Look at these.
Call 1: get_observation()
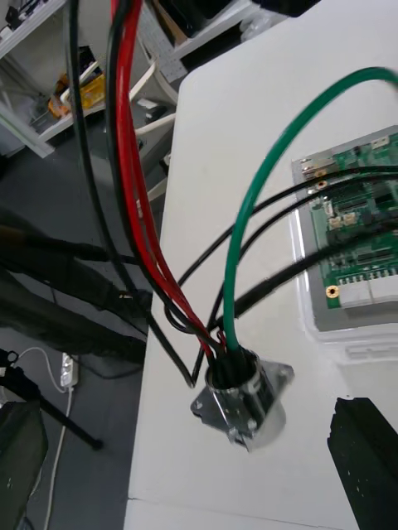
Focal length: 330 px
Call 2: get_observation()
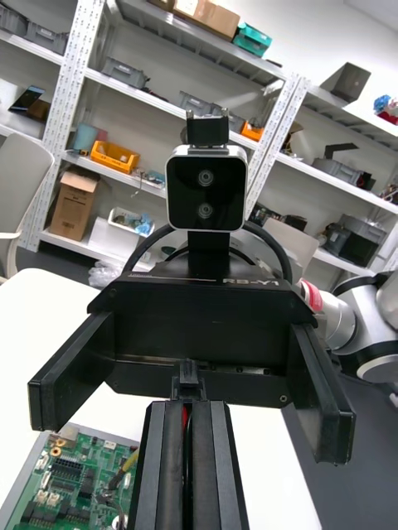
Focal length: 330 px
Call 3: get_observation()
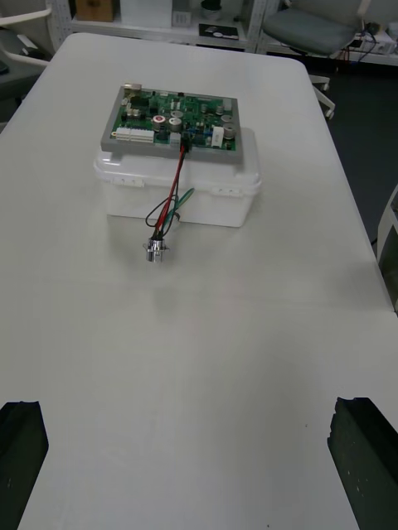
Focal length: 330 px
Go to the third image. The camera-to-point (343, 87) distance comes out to 101.4 inches.
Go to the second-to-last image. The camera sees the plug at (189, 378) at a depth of 4.8 inches.
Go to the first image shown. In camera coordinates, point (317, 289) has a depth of 9.2 inches.
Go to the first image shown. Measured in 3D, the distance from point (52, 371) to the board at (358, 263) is 72.1 inches.
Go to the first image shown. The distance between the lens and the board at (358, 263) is 8.7 inches.
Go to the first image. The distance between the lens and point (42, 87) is 109.4 inches.
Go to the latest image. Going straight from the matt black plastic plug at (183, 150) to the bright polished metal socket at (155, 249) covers 5.5 inches.
